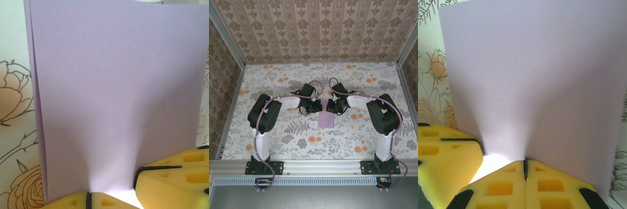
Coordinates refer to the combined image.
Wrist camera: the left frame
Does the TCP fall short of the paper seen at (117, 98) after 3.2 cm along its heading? no
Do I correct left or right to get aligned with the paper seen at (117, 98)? I'm going with right.
